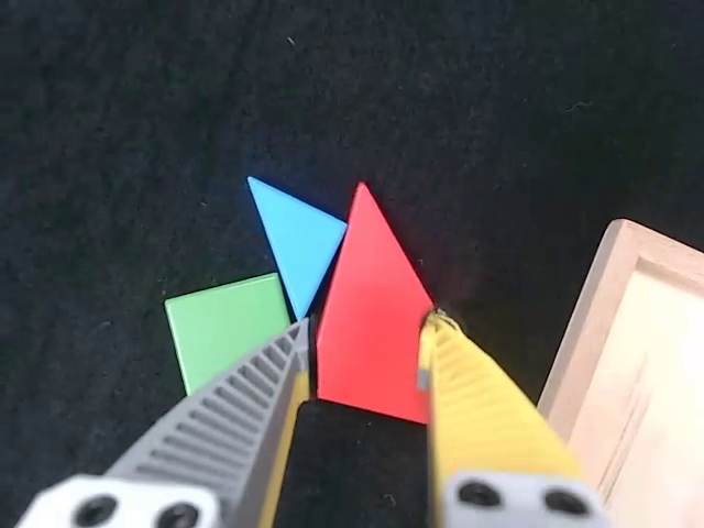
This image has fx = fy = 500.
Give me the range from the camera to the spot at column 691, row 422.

16.8 centimeters.

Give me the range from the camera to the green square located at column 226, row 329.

15.2 centimeters.

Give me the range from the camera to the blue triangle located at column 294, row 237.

15.4 centimeters.

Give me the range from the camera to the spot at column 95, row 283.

15.7 centimeters.

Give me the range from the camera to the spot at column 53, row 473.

15.6 centimeters.

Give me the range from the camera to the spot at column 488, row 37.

16.8 centimeters.

